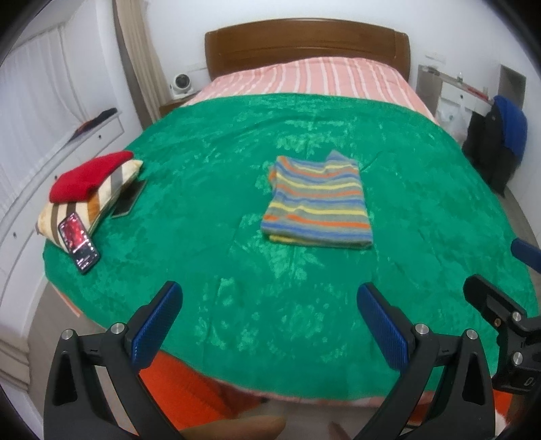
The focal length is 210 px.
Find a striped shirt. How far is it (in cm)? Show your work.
Pixel: (318, 203)
Endpoints: (272, 196), (365, 200)
Span in the image = √((365 - 272)² + (200 - 196)²) = 93 px
Physical span ≈ 17.8 cm
Distance from the camera = focal length × physical span / span in the image = 210 × 17.8 / 93 = 40.2 cm
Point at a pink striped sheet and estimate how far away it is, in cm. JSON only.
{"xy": [304, 80], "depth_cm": 113.9}
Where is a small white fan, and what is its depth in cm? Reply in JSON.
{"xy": [183, 85], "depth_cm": 161.2}
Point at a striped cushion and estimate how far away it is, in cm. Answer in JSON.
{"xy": [95, 200], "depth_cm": 43.9}
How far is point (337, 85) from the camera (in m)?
1.064
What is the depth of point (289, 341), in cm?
25.5
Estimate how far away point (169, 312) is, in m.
0.091
